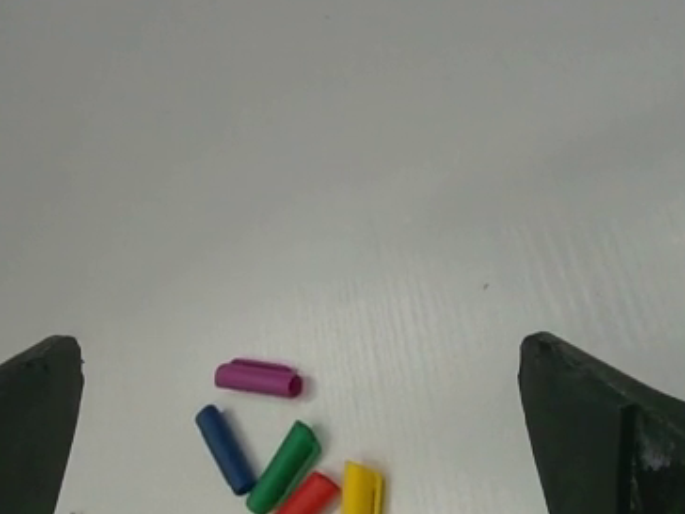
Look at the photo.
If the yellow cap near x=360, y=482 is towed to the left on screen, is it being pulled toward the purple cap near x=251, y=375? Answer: yes
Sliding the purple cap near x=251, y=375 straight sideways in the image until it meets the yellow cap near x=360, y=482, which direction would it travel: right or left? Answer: right
